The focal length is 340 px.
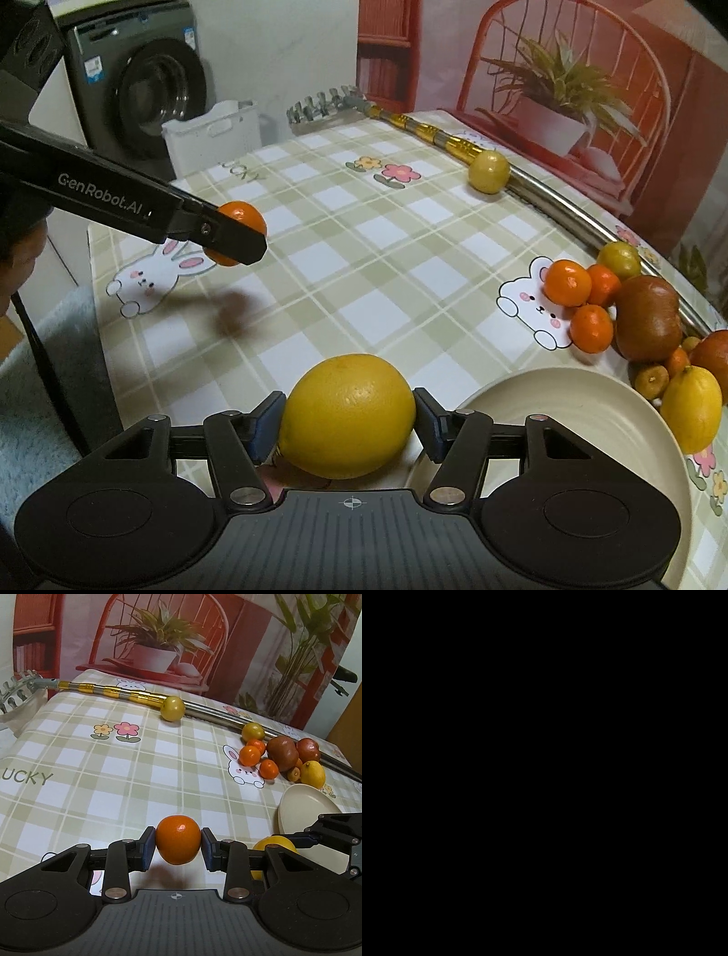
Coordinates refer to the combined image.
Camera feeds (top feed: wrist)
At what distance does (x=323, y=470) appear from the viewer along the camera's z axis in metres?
0.121

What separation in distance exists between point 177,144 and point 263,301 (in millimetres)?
1037

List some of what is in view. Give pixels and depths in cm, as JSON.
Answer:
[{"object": "cream plate", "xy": [568, 409], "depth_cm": 17.7}, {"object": "lemon", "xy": [347, 414], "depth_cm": 11.8}]

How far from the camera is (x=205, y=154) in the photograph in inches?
39.76

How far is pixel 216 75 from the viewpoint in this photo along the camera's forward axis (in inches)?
45.09

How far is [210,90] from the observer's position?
1.198 m

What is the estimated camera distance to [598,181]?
49.4 centimetres

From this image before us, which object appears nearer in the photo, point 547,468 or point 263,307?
point 547,468

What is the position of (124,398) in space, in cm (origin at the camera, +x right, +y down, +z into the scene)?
(-15.3, 5.3, 19.1)

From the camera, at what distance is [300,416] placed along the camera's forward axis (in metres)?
0.122

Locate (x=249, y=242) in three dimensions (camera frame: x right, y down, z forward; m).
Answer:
(-0.053, -0.041, 0.170)

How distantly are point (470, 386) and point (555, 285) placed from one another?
11.2 cm

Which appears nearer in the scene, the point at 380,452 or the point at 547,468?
the point at 547,468

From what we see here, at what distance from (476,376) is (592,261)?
0.694 ft

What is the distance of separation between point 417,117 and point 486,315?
446 mm

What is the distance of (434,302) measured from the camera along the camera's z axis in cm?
25.4

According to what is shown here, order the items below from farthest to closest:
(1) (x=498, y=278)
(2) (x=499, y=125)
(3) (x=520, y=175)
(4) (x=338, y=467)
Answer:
(2) (x=499, y=125) > (3) (x=520, y=175) > (1) (x=498, y=278) > (4) (x=338, y=467)

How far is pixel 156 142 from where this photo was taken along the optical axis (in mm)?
974
